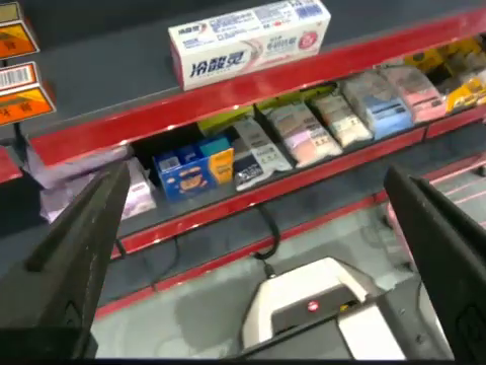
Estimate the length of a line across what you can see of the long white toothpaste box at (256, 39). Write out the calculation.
Real size ~ 19.2 cm
Opposite edges: (174, 60), (328, 21)
Size in pixels = sqrt((328 - 174)**2 + (60 - 21)**2) = 159 px
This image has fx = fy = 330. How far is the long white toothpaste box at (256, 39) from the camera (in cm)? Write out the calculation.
Distance = focal length * real size / size in pixels = 330 * 19.2 / 159 = 39.8 cm
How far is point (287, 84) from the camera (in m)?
0.447
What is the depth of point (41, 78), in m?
0.348
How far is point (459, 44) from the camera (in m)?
0.971
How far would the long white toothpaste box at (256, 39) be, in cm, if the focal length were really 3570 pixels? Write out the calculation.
Distance = focal length * real size / size in pixels = 3570 * 19.2 / 159 = 431.1 cm
